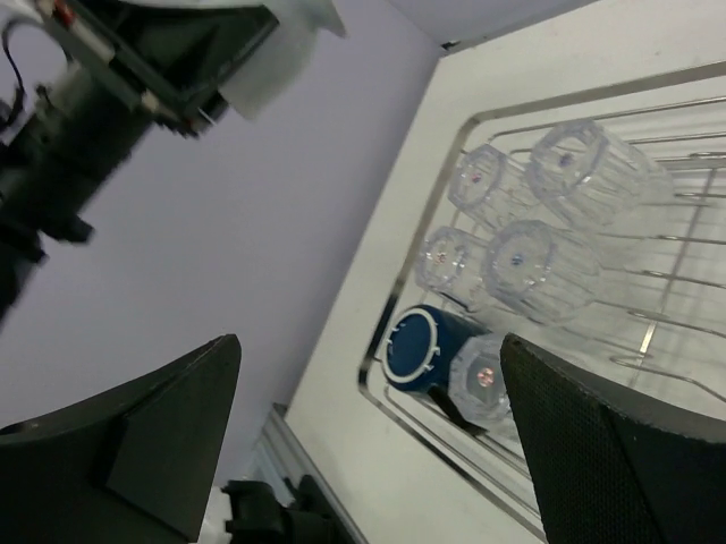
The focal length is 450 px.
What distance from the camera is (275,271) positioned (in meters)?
0.768

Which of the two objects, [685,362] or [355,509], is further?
[355,509]

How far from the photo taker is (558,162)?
1.106 ft

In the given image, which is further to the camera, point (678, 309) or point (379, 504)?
point (379, 504)

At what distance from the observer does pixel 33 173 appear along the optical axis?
0.274m

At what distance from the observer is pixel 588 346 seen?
38.6 centimetres

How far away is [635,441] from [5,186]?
1.137ft

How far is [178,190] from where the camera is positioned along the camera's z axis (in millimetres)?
670

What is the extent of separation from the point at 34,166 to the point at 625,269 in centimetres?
44.6

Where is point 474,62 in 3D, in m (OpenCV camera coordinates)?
(0.162, -0.342, 0.701)

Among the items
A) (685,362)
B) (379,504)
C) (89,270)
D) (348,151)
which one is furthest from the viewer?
(348,151)

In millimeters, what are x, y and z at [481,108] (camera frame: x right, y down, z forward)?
(158, -247, 641)

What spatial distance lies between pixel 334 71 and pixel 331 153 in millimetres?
134

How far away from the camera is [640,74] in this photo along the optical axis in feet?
1.452

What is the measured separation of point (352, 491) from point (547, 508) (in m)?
0.510

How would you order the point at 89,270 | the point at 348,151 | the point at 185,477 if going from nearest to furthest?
the point at 185,477 → the point at 89,270 → the point at 348,151

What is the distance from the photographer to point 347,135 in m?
0.783

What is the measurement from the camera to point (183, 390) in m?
0.102

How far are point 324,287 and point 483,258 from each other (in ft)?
1.604

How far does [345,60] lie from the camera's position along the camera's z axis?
29.73 inches

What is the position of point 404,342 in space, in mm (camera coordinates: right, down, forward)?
(30, 59, 411)

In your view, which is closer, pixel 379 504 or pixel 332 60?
pixel 379 504

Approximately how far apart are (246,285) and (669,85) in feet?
2.048
